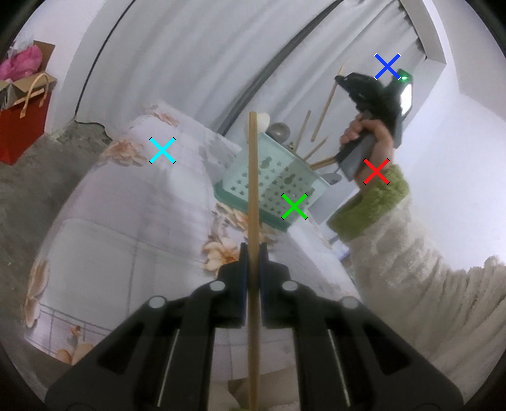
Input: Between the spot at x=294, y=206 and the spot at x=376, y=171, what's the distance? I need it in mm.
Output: 191 mm
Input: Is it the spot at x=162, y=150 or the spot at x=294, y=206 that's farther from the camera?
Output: the spot at x=294, y=206
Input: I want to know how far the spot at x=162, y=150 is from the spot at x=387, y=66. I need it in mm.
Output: 1881 mm
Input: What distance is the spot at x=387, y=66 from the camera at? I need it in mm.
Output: 1082 mm
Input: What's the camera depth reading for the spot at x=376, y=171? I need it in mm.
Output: 229 mm
